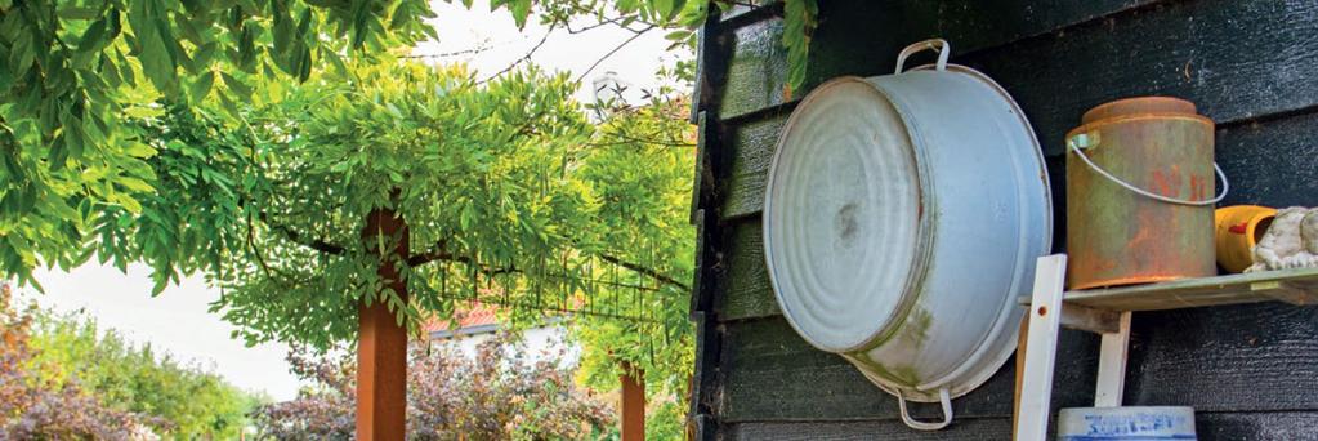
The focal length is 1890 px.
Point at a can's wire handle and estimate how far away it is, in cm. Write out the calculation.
Location: (1135, 188)
Edge pixels: (1067, 147), (1220, 201)
Size in pixels = √((1220 - 1067)² + (201 - 147)²) = 162 px
Physical size ≈ 24.6 cm
Depth = focal length × physical size / size in pixels = 1890 × 24.6 / 162 = 287.0 cm
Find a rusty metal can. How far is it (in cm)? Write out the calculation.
Location: (1140, 195)
Edge pixels: (1127, 284), (1153, 97)
Size in pixels = √((1153 - 1127)² + (284 - 97)²) = 189 px
Physical size ≈ 27.7 cm
Depth = focal length × physical size / size in pixels = 1890 × 27.7 / 189 = 277.0 cm
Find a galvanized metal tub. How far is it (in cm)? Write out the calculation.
Location: (908, 225)
Edge pixels: (903, 50), (919, 428)
Size in pixels = √((919 - 903)² + (428 - 50)²) = 378 px
Physical size ≈ 62.8 cm
Depth = focal length × physical size / size in pixels = 1890 × 62.8 / 378 = 314.0 cm
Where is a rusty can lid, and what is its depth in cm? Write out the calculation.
Location: (1139, 107)
Edge pixels: (1085, 112), (1193, 103)
Size in pixels = √((1193 - 1085)² + (112 - 103)²) = 108 px
Physical size ≈ 15.9 cm
Depth = focal length × physical size / size in pixels = 1890 × 15.9 / 108 = 278.2 cm
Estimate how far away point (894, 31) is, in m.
3.561
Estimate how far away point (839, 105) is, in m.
3.305
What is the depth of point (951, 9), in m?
3.433
